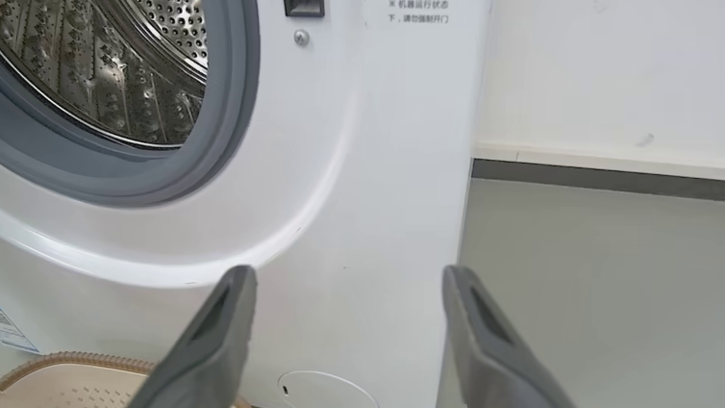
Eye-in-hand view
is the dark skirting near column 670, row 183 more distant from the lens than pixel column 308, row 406 yes
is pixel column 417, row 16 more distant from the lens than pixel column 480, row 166 no
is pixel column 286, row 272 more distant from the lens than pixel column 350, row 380 no
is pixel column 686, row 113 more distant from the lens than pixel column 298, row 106 yes
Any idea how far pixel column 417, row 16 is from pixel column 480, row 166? 74.6 centimeters
